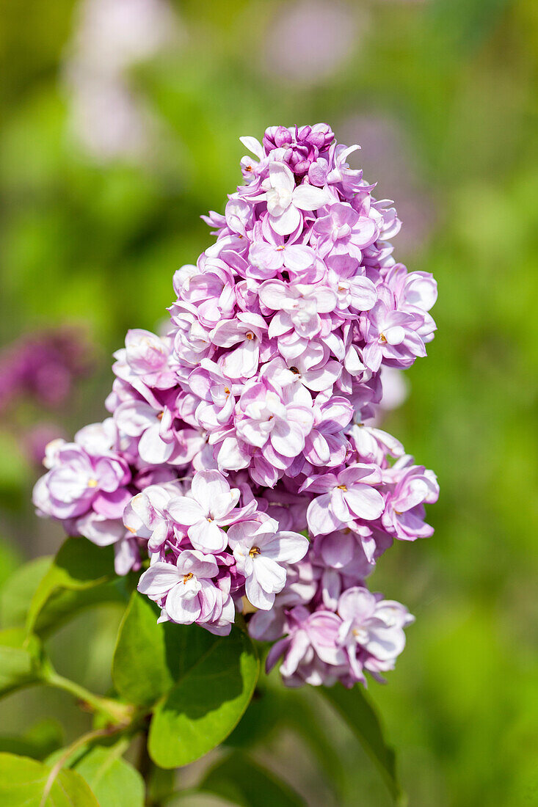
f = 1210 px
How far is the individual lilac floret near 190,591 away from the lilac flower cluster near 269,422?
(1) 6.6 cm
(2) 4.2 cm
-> 2
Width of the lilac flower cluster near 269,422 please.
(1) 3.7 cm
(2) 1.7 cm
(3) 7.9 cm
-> 3
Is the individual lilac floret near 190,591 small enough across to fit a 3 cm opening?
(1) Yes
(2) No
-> 1
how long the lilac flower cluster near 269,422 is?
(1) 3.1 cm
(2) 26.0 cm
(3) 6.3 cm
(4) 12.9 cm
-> 4
